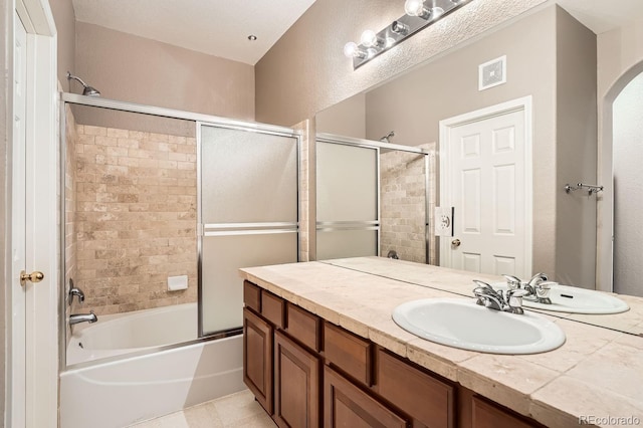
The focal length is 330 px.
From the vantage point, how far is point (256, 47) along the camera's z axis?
302 centimetres

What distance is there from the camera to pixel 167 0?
2.34m

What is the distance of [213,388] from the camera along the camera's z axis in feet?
7.04

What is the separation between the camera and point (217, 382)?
216 cm

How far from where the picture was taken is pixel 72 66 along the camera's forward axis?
7.92 feet

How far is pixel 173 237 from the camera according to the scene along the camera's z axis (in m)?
2.95

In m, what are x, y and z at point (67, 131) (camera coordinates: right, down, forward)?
(-1.47, -0.48, 1.90)

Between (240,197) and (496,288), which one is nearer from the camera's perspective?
(496,288)

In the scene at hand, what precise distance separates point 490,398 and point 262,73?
3235 mm

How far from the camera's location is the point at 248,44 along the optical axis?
2965 mm

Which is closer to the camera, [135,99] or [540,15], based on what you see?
[540,15]

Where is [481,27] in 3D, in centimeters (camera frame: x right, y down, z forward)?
(68, -79, 138)

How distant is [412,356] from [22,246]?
68.8 inches

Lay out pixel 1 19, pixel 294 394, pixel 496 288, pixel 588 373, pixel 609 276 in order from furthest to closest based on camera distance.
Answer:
1. pixel 294 394
2. pixel 496 288
3. pixel 609 276
4. pixel 1 19
5. pixel 588 373

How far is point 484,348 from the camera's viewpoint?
787 mm

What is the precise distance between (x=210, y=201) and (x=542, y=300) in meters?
1.86

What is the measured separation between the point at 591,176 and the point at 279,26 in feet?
8.18

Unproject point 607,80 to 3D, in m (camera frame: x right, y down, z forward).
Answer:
(0.85, -0.39, 0.97)

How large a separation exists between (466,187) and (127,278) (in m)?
2.69

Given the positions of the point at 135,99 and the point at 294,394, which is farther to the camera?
the point at 135,99

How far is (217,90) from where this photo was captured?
3199 mm

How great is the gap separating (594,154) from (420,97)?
2.66ft

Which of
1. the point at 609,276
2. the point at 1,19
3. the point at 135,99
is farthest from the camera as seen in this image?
the point at 135,99
